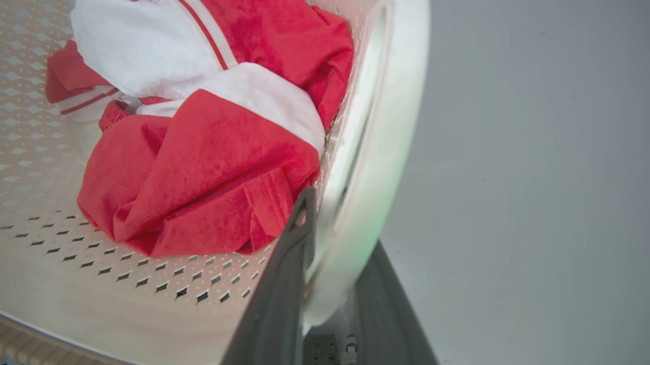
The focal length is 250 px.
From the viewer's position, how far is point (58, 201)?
0.183 meters

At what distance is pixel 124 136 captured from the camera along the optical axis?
0.587 feet

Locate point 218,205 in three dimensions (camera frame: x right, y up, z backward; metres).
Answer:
(-0.076, -0.018, -0.182)

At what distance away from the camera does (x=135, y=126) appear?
0.178 meters

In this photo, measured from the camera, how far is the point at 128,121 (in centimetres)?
18.0

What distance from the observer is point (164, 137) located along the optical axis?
181 millimetres

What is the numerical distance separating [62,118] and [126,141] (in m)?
0.099

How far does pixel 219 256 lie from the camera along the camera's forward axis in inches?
7.51

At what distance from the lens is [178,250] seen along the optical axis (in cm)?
18.1

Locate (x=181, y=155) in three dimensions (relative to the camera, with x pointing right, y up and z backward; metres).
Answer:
(-0.095, 0.017, -0.167)

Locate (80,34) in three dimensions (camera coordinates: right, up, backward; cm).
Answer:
(-18.9, 11.4, -18.4)

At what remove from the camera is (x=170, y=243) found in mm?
179

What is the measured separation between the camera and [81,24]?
183 millimetres

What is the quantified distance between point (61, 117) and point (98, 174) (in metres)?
0.092

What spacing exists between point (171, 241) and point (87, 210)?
0.215 feet
